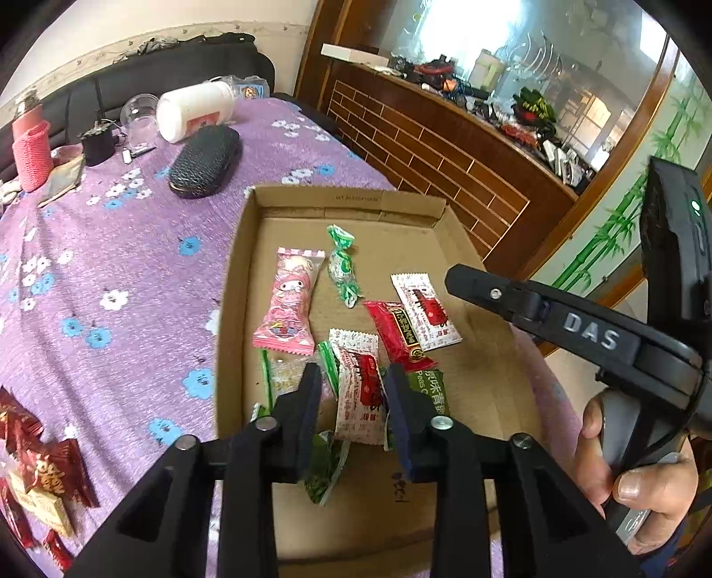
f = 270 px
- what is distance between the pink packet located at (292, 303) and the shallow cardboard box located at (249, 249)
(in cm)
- I'd say 7 cm.
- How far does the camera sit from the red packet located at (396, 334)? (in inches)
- Approximately 8 in.
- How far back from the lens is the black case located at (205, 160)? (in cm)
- I'd estimate 24 cm.
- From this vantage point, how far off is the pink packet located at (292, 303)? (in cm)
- The depth is 18 cm.
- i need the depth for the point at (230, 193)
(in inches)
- Close to 10 in.
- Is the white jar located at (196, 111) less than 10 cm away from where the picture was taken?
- no
